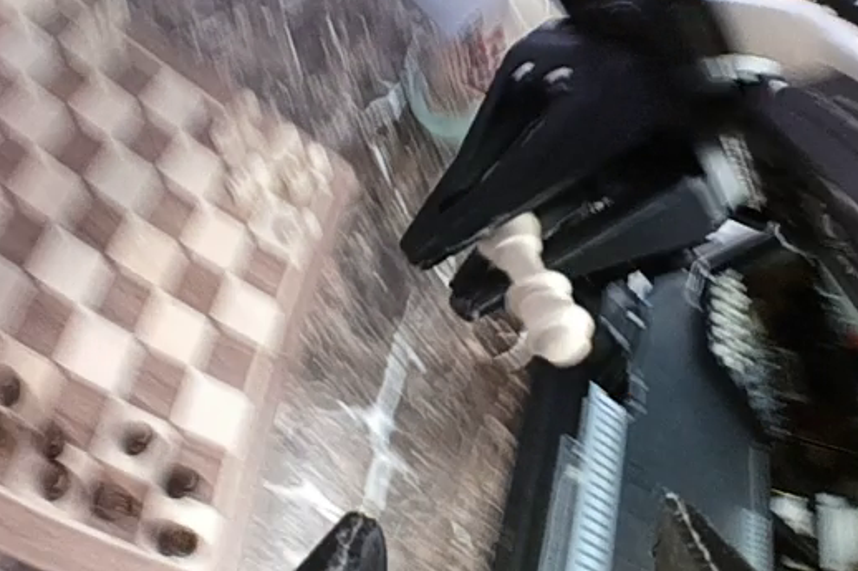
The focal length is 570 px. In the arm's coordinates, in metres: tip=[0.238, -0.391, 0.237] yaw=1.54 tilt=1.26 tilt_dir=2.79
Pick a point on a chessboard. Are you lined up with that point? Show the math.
Chessboard: pixel (166, 215)
Where the gripper would land if lowered vertically: (210, 565)
Error right in the image ≈ -0.072 m
Error up in the image ≈ 0.159 m
Image right, in the arm's axes = (cos(yaw), sin(yaw)) = (cos(1.54), sin(1.54)) = (0.031, 1.000)
Image up, in the arm's axes = (-sin(yaw), cos(yaw)) = (-1.000, 0.031)
Move = error right · image right + error up · image up = -0.072 · (0.031, 1.000) + 0.159 · (-1.000, 0.031) = (-0.161, -0.067) m
New position = tip + move = (0.238, -0.391) + (-0.161, -0.067) = (0.077, -0.458) m
Length of the move = √((-0.161)² + (-0.067)²) = 0.174 m
Lined up (within 0.02 m)? 0.174 ≥ 0.02, so no
